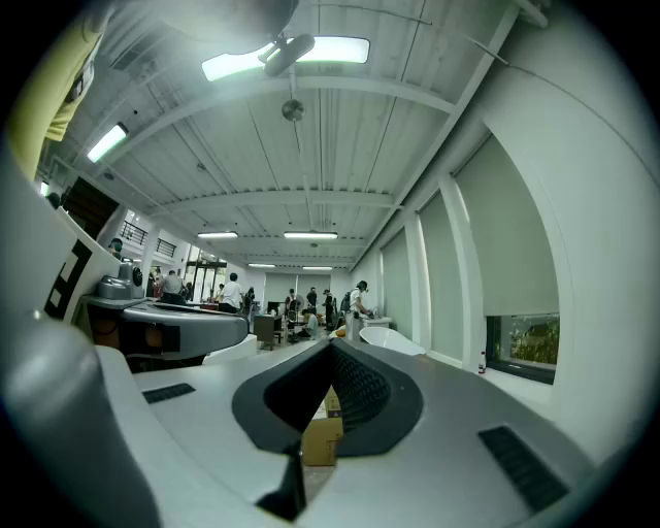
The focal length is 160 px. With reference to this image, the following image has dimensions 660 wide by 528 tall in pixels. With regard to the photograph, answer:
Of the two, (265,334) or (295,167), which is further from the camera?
(265,334)

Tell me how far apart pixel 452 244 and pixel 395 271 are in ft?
5.156

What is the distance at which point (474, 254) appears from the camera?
1.208m

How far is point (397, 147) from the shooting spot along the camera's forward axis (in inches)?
62.64

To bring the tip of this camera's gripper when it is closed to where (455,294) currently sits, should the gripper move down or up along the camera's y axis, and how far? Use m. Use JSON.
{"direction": "down", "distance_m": 0.294}

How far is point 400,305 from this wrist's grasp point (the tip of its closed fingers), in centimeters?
302.5

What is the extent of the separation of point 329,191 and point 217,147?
179.1 centimetres

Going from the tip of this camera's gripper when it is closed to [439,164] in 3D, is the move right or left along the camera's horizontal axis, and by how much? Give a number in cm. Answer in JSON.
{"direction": "right", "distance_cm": 131.2}

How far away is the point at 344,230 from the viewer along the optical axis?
12.711 ft

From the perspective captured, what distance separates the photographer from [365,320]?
2995 millimetres

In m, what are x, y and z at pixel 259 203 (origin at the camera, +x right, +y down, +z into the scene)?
(-1.237, -1.027, 2.429)

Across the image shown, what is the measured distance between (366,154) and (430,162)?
0.860 metres

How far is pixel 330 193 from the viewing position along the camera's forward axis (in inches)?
96.36

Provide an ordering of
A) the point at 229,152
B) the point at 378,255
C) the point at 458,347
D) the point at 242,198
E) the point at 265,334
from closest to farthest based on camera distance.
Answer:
the point at 458,347, the point at 229,152, the point at 242,198, the point at 265,334, the point at 378,255

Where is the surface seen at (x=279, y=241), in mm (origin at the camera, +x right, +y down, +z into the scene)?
(-1453, -613, 4231)

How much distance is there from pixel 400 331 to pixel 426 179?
2.543 metres

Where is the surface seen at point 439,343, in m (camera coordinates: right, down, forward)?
(1.352, 1.005, 1.590)

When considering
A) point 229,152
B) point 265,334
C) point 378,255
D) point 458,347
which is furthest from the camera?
point 378,255

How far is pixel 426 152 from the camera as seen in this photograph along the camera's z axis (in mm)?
1415

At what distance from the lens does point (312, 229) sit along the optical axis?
11.401 feet

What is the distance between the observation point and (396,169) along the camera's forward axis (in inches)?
76.17

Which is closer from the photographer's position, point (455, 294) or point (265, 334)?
point (455, 294)

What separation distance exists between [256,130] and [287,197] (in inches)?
44.90

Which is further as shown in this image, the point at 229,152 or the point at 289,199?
the point at 289,199

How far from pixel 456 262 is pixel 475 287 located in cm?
43.5

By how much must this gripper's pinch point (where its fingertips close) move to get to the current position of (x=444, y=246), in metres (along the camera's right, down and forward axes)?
(1.419, -0.261, 1.580)

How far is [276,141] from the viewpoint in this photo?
1559 millimetres
